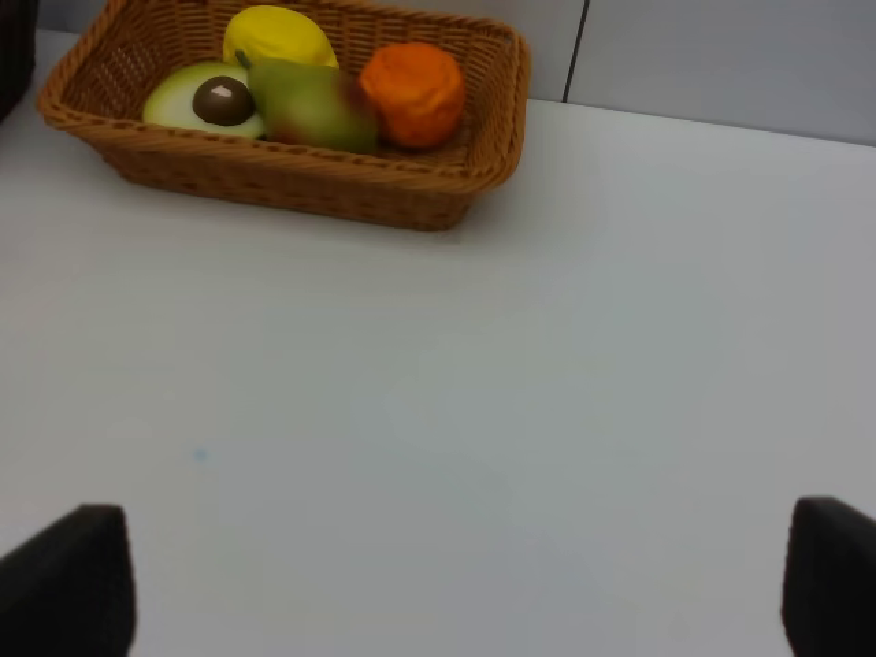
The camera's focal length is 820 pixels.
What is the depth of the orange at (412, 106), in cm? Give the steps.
Actual size ≈ 7.1 cm
Edges: (412, 43), (412, 147)
Size in pixels = 147 − 43 = 104 px
Depth = focal length × actual size / size in pixels = 820 × 7.1 / 104 = 56.0 cm
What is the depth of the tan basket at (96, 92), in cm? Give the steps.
Actual size ≈ 29.6 cm
Edges: (55, 69), (523, 134)
Size in pixels = √((523 − 55)² + (134 − 69)²) = 472 px
Depth = focal length × actual size / size in pixels = 820 × 29.6 / 472 = 51.4 cm
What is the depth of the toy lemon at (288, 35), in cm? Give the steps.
Actual size ≈ 6.7 cm
Edges: (227, 33), (326, 37)
Size in pixels = √((326 − 227)² + (37 − 33)²) = 99 px
Depth = focal length × actual size / size in pixels = 820 × 6.7 / 99 = 55.5 cm
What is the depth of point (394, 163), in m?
0.488
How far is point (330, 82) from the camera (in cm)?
51.9
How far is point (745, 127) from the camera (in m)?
0.667
